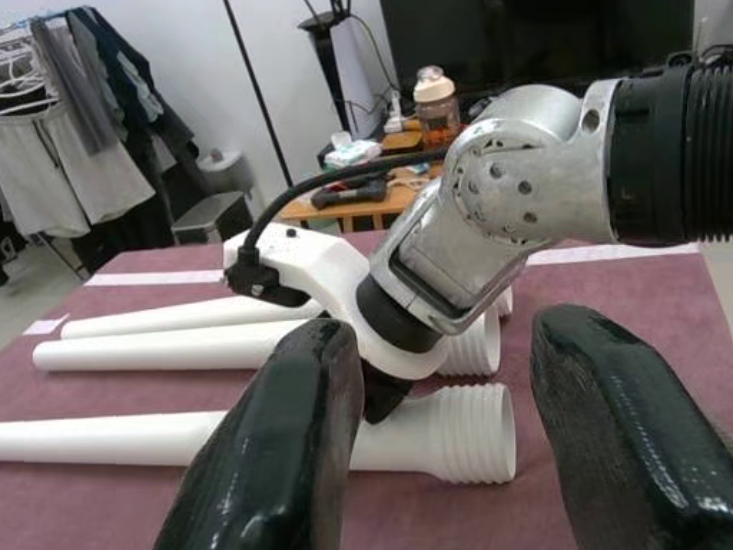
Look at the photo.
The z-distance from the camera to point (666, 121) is 175 mm.
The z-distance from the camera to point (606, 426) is 65 mm.
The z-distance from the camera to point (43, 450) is 440 mm.
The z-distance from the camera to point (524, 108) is 208 mm.
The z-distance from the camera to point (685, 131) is 174 mm.
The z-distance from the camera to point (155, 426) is 403 mm.
